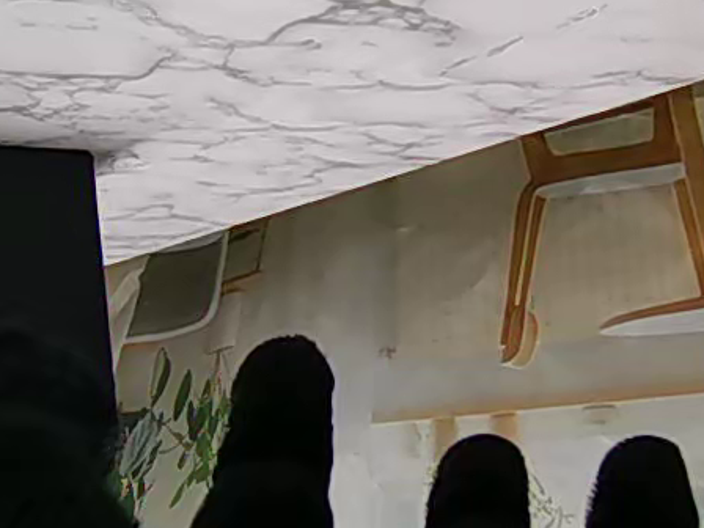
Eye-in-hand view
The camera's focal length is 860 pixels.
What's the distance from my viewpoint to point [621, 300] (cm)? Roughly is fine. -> 65 cm
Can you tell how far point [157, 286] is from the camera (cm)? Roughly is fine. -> 106 cm
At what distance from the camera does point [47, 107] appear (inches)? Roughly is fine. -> 16 in
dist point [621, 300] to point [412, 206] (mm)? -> 216 mm
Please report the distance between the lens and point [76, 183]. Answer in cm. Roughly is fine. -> 48 cm
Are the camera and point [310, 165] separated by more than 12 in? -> yep
